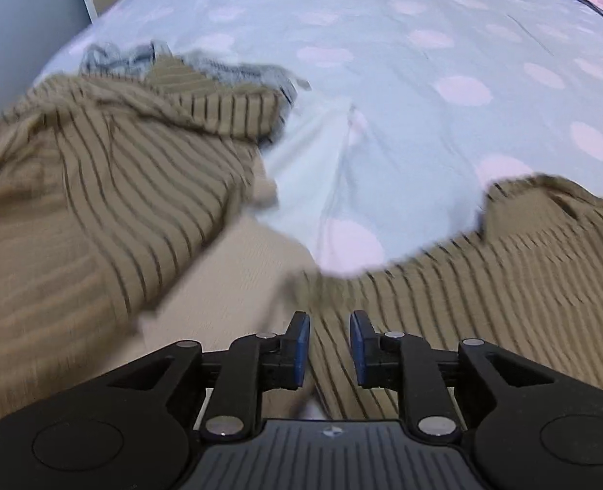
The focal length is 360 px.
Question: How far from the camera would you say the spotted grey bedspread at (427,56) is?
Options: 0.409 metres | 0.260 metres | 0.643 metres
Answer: 0.409 metres

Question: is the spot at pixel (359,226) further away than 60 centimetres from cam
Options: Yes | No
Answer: No

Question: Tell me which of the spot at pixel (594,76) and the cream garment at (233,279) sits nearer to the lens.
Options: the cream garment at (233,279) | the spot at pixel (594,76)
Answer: the cream garment at (233,279)

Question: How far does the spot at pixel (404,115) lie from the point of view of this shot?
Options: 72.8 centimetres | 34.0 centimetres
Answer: 34.0 centimetres

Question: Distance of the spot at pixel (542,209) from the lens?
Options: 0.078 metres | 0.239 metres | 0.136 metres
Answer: 0.239 metres

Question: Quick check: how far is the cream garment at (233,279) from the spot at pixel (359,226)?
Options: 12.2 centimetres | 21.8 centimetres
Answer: 12.2 centimetres

